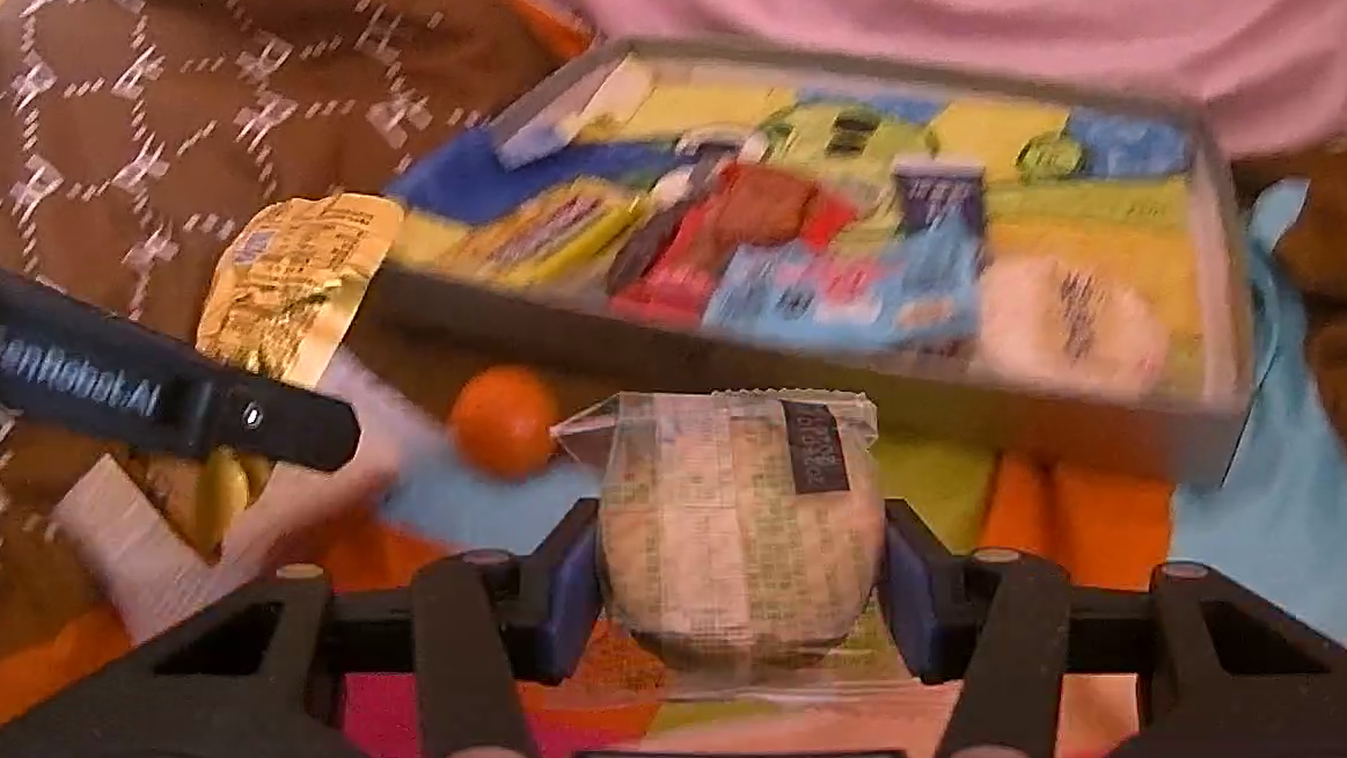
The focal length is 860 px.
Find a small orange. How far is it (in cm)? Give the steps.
Position in the image: (502, 420)
Edge pixels: (494, 475), (512, 367)
Apparent size = sqrt((512 - 494)**2 + (475 - 367)**2) = 109 px
True size ~ 3.7 cm
Depth = focal length * true size / apparent size = 860 * 3.7 / 109 = 29.2 cm
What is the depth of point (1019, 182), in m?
0.40
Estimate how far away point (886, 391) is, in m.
0.26
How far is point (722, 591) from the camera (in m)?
0.12
